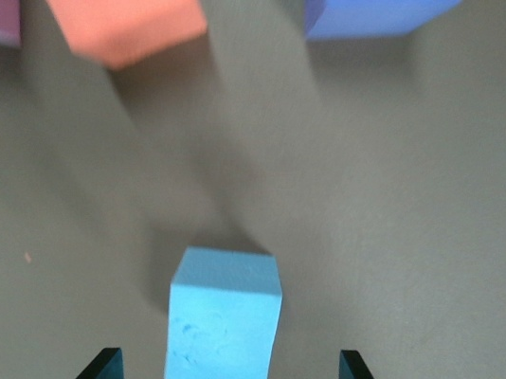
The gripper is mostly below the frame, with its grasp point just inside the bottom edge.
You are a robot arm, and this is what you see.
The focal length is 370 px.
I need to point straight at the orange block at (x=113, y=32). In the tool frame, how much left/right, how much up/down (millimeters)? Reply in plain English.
The sideways and vertical offset from the gripper's axis to the orange block at (x=113, y=32) is 50 mm left and 148 mm up.

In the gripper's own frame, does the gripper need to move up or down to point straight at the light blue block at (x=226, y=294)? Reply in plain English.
For pointing at the light blue block at (x=226, y=294), the required vertical shift in the gripper's own frame is up.

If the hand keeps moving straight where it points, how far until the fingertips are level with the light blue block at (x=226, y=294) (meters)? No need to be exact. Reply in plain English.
Moving straight along its axis, the tool tip reaches the level of the light blue block at (x=226, y=294) after 0.03 m.

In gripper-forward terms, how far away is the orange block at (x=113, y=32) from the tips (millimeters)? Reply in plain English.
Projected onto the approach axis, the distance from the fingertips to the orange block at (x=113, y=32) comes to 6 mm.

